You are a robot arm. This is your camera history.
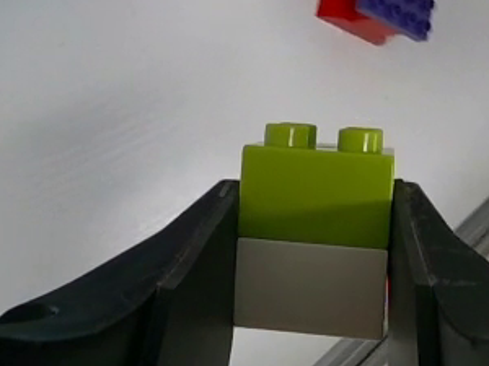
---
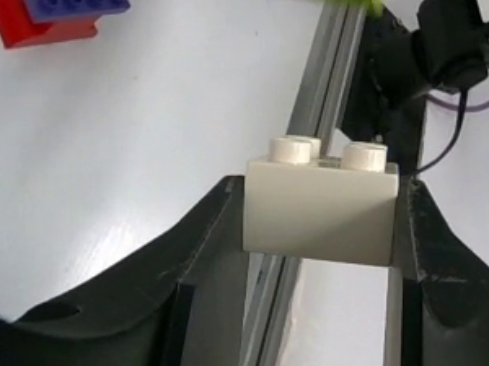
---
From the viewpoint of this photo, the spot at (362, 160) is 134 mm away.
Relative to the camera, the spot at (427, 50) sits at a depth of 576 mm.
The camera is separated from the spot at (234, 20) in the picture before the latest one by 386 mm.
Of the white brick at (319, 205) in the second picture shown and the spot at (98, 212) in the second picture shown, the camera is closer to the white brick at (319, 205) in the second picture shown.
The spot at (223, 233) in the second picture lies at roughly 119 mm from the camera.
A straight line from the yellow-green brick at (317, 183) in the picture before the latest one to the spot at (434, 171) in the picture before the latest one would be 398 mm long.
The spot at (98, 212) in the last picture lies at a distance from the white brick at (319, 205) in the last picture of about 298 mm.
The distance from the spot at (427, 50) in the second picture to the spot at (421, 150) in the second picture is 125 mm.
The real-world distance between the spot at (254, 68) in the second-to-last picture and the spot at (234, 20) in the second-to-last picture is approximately 33 mm.
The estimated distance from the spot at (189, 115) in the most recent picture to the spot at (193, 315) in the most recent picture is 396 mm.
